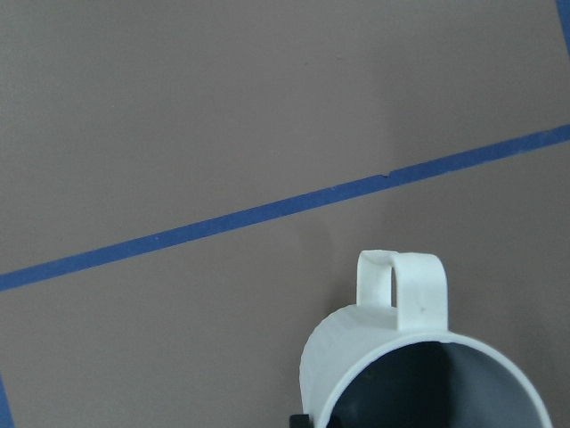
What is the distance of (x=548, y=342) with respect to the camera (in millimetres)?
256

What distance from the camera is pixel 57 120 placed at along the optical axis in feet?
0.836

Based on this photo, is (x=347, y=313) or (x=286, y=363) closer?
(x=347, y=313)

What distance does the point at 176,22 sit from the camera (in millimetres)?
254

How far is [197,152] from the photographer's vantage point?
255 millimetres

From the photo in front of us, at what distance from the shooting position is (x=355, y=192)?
25.5cm

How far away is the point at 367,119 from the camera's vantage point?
254 millimetres

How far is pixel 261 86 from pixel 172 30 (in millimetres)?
64

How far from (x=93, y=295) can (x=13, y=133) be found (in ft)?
0.366

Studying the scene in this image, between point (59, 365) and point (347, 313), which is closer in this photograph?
point (347, 313)

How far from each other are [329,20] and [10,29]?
19.7 cm

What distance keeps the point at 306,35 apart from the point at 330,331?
175 millimetres

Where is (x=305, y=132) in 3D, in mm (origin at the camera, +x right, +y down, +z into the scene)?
(12, -52, 255)

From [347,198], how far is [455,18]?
12.8 cm

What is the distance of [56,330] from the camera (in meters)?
0.257

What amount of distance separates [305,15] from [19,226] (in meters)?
0.219

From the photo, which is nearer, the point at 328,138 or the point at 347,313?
the point at 347,313

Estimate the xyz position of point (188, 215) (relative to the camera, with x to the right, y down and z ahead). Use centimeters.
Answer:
(-6.0, -0.1, 25.5)

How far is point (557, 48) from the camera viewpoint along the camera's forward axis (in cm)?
25.3

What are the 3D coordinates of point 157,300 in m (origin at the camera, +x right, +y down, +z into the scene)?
(-0.079, 0.052, 0.256)

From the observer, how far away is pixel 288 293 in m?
0.256
